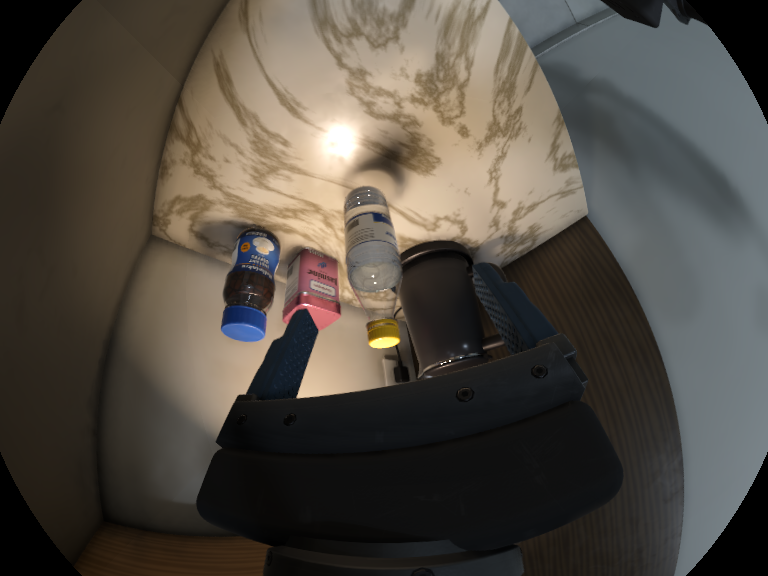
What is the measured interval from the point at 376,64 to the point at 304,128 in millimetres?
112

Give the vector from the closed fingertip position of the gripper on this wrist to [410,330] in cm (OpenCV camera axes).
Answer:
(4.4, 6.9, 29.2)

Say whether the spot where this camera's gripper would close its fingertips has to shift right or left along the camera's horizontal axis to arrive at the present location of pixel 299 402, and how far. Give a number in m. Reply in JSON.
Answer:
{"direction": "left", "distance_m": 0.030}

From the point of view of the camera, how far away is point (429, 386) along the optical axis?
0.207 feet

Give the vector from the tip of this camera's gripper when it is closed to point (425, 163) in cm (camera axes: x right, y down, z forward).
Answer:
(5.3, -17.7, 15.6)

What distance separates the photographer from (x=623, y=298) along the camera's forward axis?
32.8 centimetres

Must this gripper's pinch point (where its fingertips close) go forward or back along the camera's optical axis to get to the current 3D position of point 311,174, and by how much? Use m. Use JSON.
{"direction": "forward", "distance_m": 0.148}

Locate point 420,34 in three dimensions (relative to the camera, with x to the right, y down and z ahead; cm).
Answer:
(3.8, -26.1, 16.3)

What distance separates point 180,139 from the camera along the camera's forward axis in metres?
0.204

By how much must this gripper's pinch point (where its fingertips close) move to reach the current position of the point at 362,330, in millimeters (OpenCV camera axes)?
(-55, 94, 441)

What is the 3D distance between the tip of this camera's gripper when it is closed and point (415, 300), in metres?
0.283

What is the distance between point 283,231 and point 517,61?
416 mm

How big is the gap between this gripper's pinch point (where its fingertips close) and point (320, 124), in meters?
0.232

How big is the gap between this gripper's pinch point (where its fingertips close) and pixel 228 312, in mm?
243

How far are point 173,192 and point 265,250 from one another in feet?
0.593

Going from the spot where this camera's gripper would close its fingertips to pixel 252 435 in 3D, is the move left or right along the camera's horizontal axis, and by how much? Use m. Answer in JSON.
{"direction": "left", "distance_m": 0.044}

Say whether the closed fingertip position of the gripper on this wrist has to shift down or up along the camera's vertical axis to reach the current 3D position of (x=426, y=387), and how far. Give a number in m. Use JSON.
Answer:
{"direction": "down", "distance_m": 0.019}

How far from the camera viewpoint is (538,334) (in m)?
0.079

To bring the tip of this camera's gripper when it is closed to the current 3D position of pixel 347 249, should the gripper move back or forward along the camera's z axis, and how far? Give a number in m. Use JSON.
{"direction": "forward", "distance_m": 0.130}

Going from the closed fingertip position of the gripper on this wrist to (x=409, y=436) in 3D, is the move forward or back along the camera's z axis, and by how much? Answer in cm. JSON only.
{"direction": "back", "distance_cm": 10.3}
